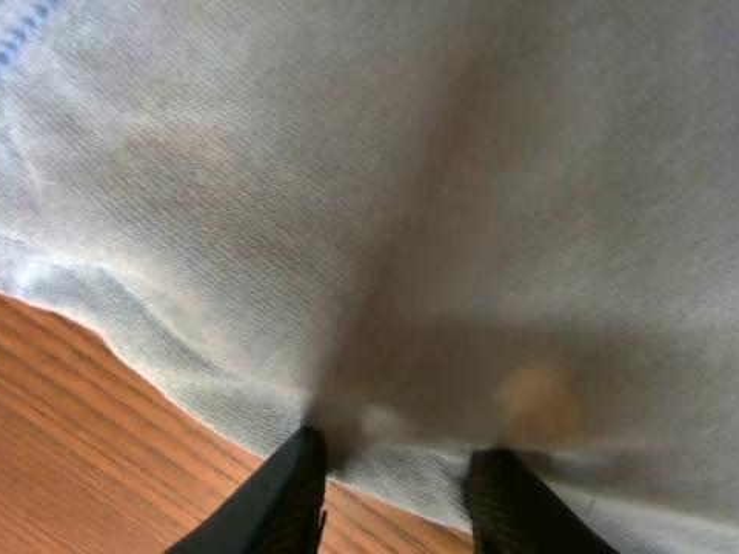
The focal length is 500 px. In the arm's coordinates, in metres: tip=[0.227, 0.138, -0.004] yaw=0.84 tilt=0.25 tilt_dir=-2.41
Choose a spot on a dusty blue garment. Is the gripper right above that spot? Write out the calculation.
Dusty blue garment: pixel (571, 182)
Going straight down, the gripper lands at: (401, 440)
Offset right in the picture ≈ 0.024 m
Offset up in the picture ≈ 0.053 m
Picture right, in the arm's axes = (cos(yaw), sin(yaw)) = (cos(0.84), sin(0.84)) = (0.667, 0.745)
Picture up, in the arm's axes = (-sin(yaw), cos(yaw)) = (-0.745, 0.667)
Move = offset right · picture right + offset up · picture up = 0.024 · (0.667, 0.745) + 0.053 · (-0.745, 0.667) = (-0.023, 0.053) m
Target = tip + move = (0.227, 0.138) + (-0.023, 0.053) = (0.204, 0.191) m
Distance to move = √((-0.023)² + 0.053²) = 0.058 m
Lined up (within 0.02 m)? 0.058 ≥ 0.02, so no
